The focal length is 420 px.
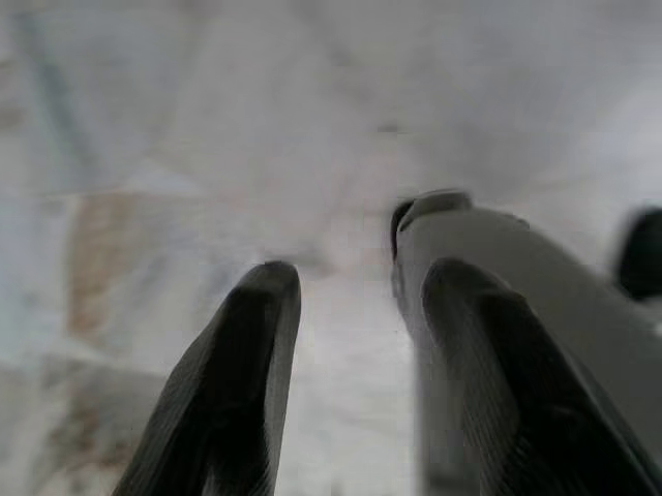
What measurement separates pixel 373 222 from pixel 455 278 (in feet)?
1.778

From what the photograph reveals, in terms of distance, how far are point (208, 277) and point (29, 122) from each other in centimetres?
49.5

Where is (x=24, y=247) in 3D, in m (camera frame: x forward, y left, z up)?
(0.844, 0.628, -0.001)

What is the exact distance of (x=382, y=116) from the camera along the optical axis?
590 mm

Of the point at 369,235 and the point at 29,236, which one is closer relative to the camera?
the point at 369,235

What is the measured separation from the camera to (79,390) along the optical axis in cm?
87.0

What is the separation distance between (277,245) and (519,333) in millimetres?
612

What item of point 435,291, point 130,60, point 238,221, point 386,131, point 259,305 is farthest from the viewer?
point 130,60

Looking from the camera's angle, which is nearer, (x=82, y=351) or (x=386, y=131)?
(x=386, y=131)

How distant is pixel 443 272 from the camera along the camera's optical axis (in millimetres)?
93

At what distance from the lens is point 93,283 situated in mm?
827

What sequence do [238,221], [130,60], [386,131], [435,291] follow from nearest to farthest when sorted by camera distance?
[435,291], [386,131], [238,221], [130,60]

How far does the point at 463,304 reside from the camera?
0.253 ft

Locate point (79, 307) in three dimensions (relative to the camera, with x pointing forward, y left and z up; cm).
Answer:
(83.9, 51.4, -12.1)

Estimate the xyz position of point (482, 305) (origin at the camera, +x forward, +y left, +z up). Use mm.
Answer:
(73, -26, -10)

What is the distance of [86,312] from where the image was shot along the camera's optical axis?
0.839 m

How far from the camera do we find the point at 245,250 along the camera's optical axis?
2.244 feet

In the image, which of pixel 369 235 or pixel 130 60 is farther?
pixel 130 60

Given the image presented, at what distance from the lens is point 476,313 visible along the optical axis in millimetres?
72

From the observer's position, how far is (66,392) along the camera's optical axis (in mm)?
875

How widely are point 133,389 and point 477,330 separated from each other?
3.061 ft

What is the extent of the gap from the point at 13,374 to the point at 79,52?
67.7 centimetres

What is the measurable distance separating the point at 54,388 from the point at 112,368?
0.485 feet
